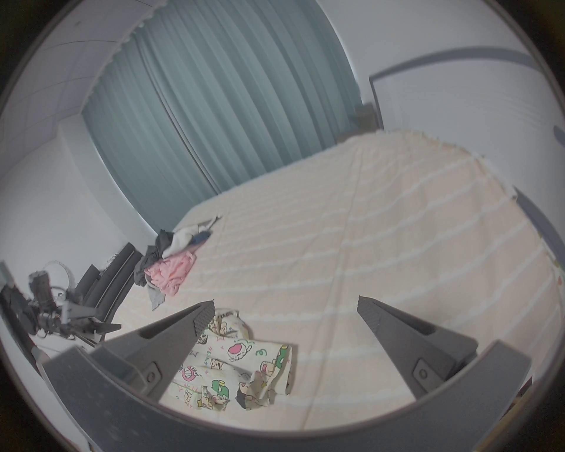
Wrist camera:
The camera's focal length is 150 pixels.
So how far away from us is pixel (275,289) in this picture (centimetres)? It's about 35.2 centimetres away.
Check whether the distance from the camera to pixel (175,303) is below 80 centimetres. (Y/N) Y
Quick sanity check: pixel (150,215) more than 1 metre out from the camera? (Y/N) Y
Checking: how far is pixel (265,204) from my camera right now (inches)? Its depth is about 30.0 inches.
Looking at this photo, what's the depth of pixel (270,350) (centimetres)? The camera is 22.1 centimetres from pixel (270,350).
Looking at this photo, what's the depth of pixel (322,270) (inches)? Depth: 13.3 inches.
